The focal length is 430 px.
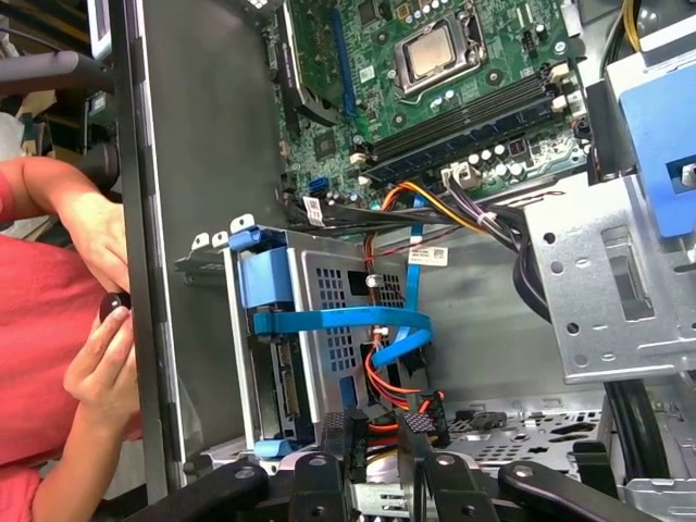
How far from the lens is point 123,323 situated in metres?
0.48

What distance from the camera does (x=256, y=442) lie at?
0.22m

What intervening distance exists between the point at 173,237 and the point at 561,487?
23.3 cm

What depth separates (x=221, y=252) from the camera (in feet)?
0.86

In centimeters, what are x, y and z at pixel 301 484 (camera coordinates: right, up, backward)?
(-1.0, -5.0, -9.8)

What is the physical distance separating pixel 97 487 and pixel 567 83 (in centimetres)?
69.0

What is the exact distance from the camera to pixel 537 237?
0.475 feet

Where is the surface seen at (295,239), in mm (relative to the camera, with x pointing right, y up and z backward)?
(-27, 15, -233)

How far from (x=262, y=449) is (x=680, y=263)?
182 millimetres

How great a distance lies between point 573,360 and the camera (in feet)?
0.45

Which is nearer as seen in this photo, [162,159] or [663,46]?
[663,46]

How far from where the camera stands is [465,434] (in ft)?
0.86

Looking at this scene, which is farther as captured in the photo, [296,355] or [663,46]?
[296,355]

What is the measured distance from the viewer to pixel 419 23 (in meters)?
0.34

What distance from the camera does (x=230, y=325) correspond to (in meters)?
0.31

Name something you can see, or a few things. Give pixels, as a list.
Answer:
- blue cable (359,320)

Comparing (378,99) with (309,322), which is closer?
(309,322)

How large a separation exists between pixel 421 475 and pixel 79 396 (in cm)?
48.6
